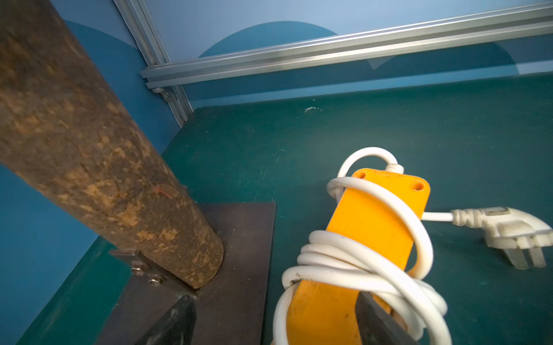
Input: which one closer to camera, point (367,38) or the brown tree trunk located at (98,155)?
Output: The brown tree trunk located at (98,155)
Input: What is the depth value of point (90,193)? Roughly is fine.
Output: 90 millimetres
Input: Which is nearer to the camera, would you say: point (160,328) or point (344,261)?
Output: Point (160,328)
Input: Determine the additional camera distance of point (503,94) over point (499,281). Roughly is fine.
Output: 140 millimetres
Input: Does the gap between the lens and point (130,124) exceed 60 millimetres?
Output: Yes
